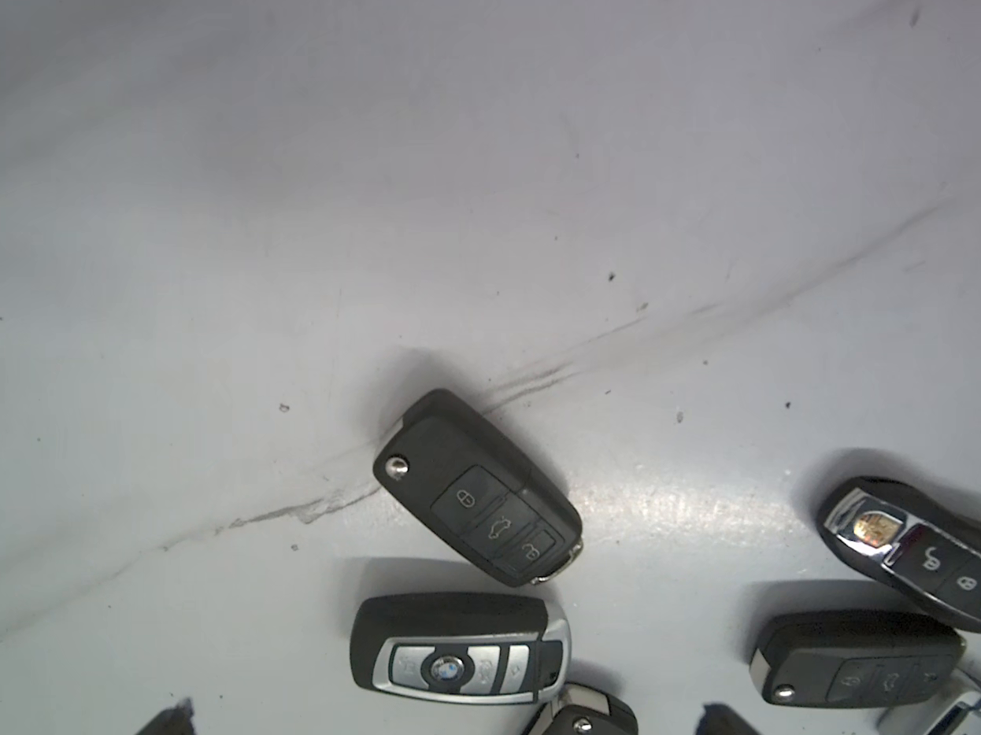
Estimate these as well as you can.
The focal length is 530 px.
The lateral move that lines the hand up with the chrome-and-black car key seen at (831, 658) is 13.3 centimeters to the right.
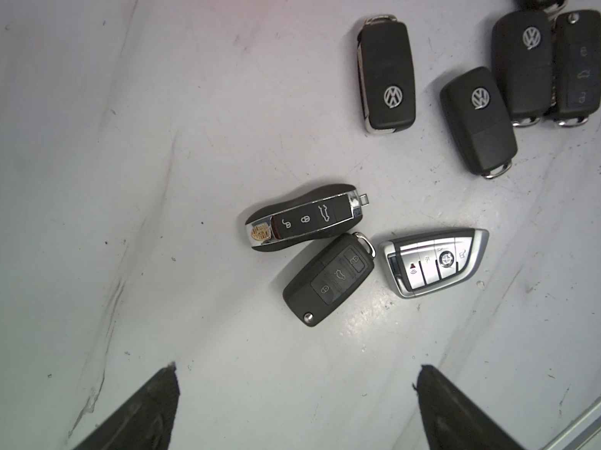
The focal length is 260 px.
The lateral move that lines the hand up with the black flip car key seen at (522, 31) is 15.0 centimeters to the right.
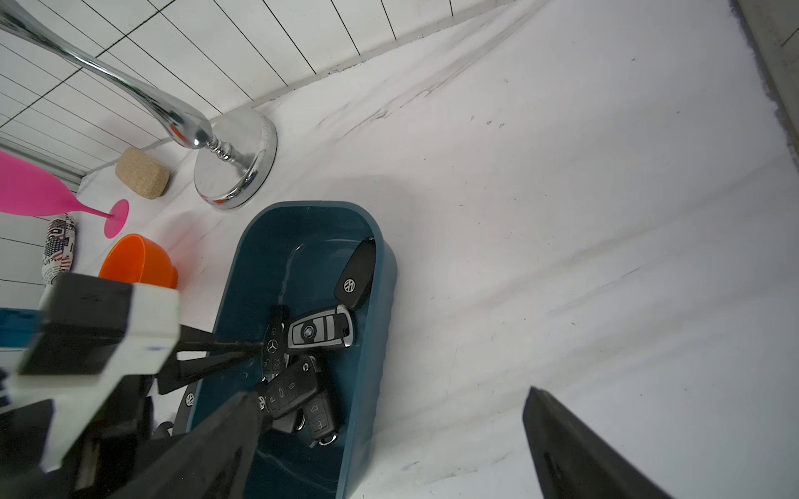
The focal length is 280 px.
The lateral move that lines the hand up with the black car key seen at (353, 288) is 3.6 centimeters to the left.
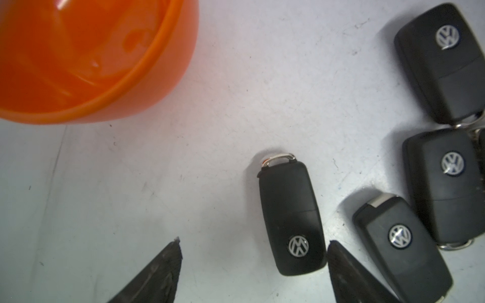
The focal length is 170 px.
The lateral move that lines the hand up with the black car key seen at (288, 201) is 2.3 centimeters to the right.
